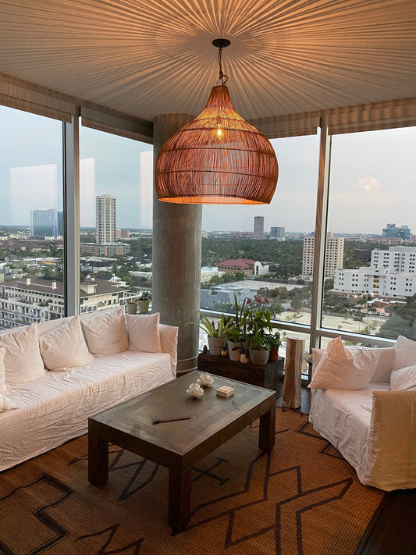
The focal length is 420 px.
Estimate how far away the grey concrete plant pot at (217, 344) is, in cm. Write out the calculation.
Edges: (216, 337), (216, 356)
Real span ≈ 21.3 cm
Span in the image = 356 − 337 = 19 px
Depth = focal length × real span / span in the image = 420 × 21.3 / 19 = 470.8 cm
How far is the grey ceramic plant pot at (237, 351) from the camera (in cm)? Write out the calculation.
Edges: (237, 342), (237, 361)
Real span ≈ 21.2 cm
Span in the image = 361 − 342 = 19 px
Depth = focal length × real span / span in the image = 420 × 21.2 / 19 = 468.6 cm
